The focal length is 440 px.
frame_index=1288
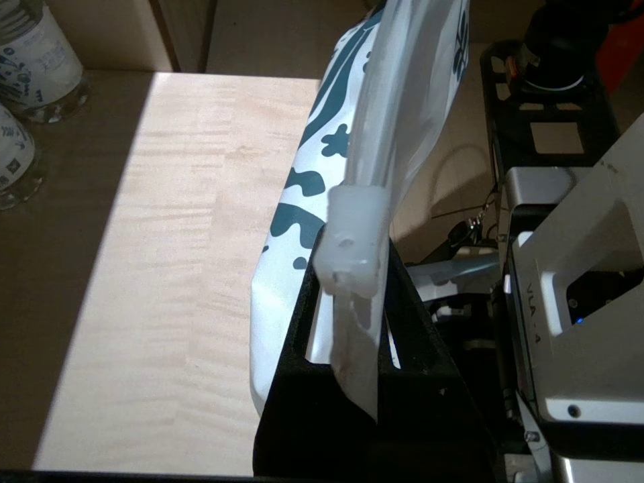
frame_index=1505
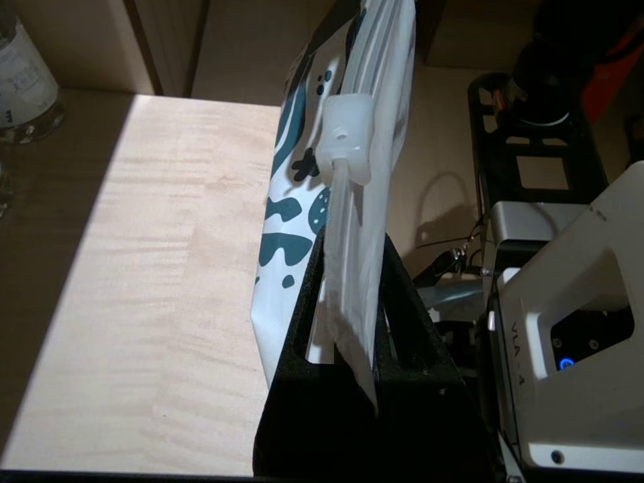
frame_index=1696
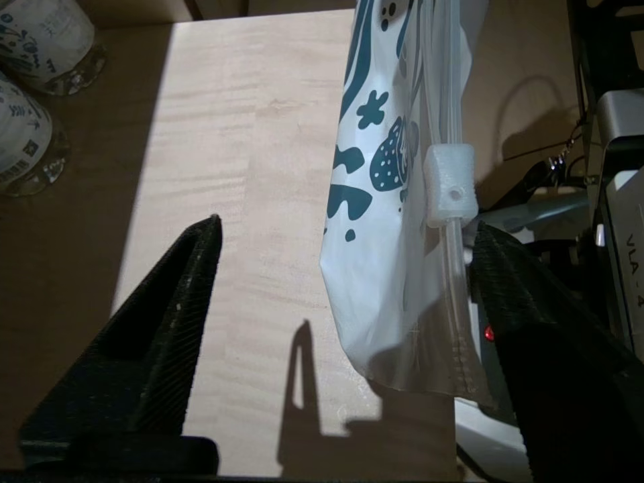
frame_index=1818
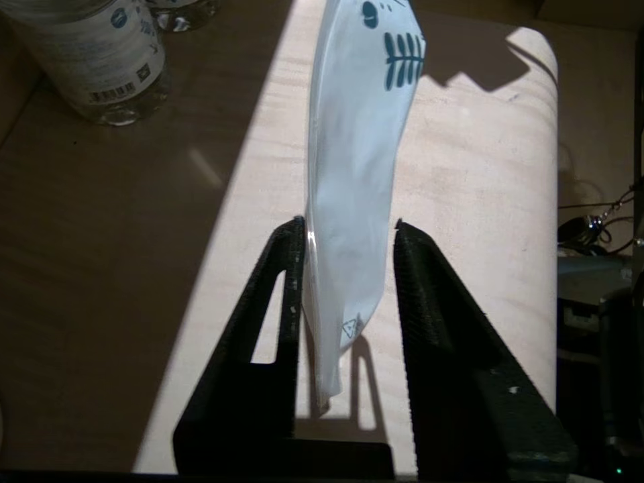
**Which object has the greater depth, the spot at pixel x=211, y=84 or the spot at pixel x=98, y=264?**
spot at pixel x=211, y=84

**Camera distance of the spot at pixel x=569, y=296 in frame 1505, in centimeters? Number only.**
36.4

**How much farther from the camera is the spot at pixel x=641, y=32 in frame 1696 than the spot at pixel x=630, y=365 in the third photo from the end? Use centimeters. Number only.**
17.7

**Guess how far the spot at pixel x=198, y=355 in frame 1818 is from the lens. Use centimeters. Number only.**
22.0

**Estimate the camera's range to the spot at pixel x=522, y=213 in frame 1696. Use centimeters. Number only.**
75.8

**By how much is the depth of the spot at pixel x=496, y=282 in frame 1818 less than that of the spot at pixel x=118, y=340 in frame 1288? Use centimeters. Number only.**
3.8

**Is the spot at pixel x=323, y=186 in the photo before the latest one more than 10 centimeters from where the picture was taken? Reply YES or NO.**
YES

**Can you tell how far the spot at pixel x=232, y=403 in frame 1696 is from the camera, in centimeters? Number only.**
23.9

